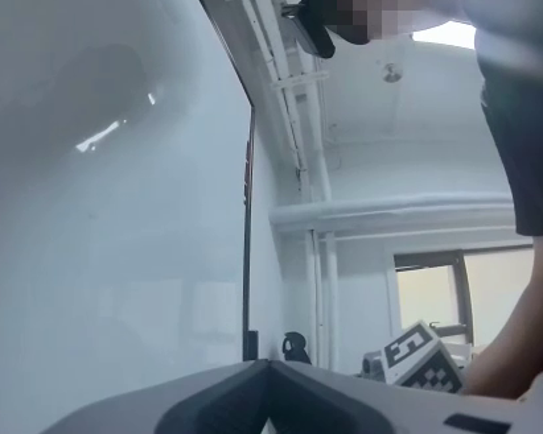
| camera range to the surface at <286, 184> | 2.441 metres. |
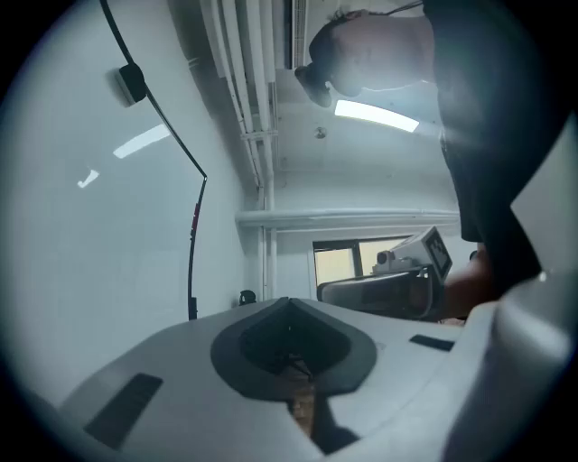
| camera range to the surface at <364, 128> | 1.925 metres. |
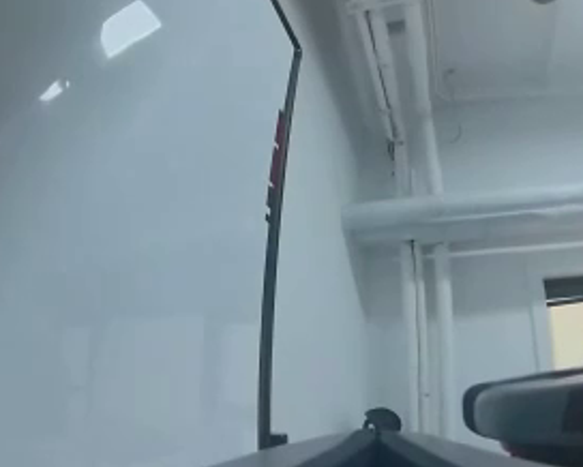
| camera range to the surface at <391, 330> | 1.901 metres. |
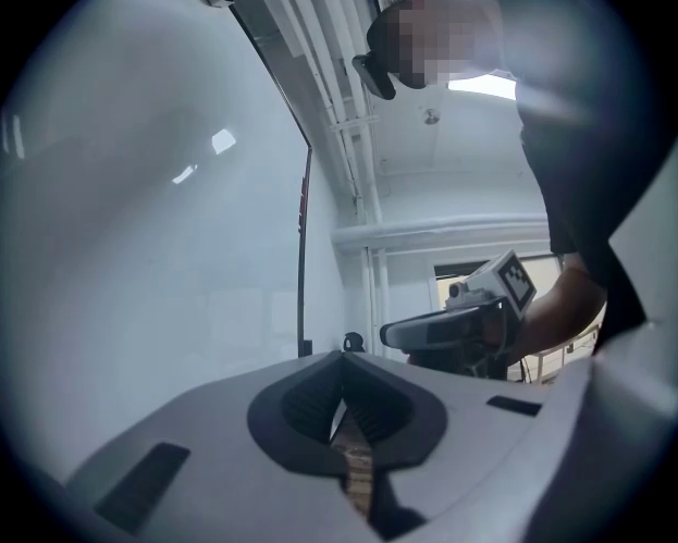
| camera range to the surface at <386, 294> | 1.811 metres. |
